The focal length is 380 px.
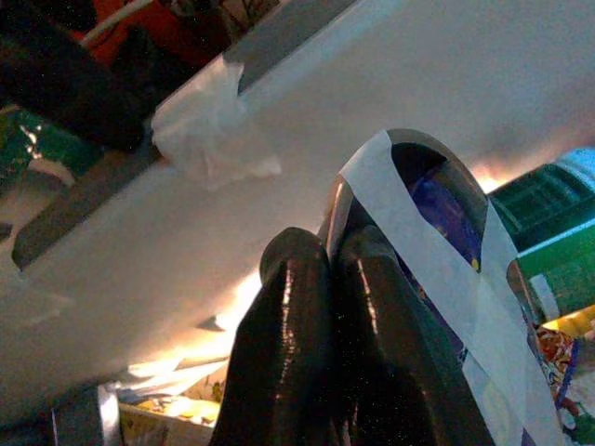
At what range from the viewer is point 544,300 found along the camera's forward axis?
0.202 meters

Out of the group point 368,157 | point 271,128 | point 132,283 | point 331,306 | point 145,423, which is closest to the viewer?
point 331,306

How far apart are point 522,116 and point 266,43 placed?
151mm

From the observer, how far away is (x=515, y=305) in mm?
159

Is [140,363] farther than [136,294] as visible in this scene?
Yes

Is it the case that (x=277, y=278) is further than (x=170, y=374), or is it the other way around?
(x=170, y=374)

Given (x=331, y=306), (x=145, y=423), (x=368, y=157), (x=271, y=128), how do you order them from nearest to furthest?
1. (x=331, y=306)
2. (x=368, y=157)
3. (x=271, y=128)
4. (x=145, y=423)

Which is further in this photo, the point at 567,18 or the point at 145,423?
the point at 145,423

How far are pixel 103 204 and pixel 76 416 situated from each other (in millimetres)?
273

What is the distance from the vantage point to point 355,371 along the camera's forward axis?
0.062 metres

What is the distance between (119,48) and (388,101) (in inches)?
17.75

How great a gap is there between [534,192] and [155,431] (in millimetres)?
328

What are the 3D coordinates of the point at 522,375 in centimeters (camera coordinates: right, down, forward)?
(7.9, 5.5, 13.2)

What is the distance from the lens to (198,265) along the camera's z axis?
0.226 metres

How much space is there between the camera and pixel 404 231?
109 mm

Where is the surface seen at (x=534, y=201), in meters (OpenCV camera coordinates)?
(0.133, -0.010, 0.212)

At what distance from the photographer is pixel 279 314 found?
2.40 inches

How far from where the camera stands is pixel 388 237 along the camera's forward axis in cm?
9.9

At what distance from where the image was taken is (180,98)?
0.488ft

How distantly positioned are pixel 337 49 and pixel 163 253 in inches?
5.34

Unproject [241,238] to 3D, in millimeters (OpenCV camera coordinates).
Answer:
(-32, 11, 216)

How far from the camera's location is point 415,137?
14.2 cm

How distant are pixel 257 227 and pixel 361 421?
0.157 metres
